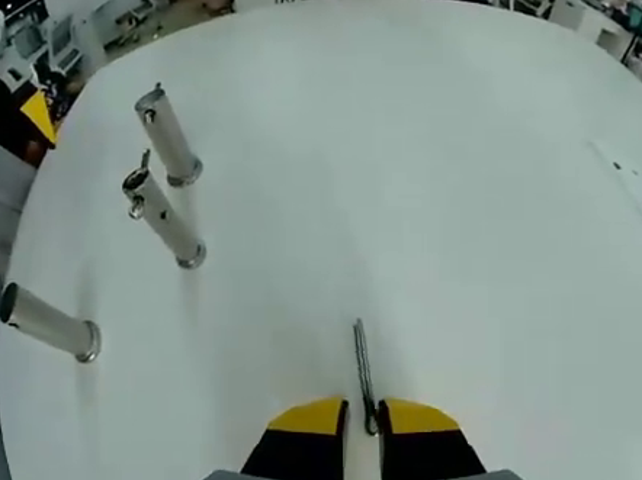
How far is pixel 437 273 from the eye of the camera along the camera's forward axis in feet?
0.476

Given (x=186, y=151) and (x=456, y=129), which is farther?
(x=456, y=129)

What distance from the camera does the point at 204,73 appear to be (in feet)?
0.914

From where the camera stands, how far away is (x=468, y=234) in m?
0.156

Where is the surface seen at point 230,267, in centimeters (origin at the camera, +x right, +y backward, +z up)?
(-4.7, -15.5, -1.4)

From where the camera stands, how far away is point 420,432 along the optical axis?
0.247ft

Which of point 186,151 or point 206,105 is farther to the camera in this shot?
point 206,105

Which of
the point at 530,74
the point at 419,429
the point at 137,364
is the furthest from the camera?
the point at 530,74

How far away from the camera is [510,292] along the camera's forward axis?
13.6 cm

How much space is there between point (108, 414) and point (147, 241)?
10.4 centimetres

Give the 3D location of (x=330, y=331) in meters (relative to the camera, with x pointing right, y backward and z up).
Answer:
(0.004, -0.134, -0.041)

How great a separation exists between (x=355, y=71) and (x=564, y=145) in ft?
0.655

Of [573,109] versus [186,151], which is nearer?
[186,151]

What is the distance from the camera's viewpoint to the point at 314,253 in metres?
0.156

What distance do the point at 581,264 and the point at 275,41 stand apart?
371 mm

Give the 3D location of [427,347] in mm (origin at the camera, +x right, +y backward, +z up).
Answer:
(48, -126, -48)

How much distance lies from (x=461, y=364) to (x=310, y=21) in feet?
1.413

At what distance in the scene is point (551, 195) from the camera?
169 mm

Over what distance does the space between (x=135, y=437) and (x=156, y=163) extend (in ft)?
0.606

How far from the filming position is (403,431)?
0.255 feet

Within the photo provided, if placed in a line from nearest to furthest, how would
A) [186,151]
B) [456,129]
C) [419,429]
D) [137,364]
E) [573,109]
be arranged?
1. [419,429]
2. [137,364]
3. [186,151]
4. [456,129]
5. [573,109]

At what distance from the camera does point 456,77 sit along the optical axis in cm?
24.8

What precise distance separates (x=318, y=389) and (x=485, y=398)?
76 mm
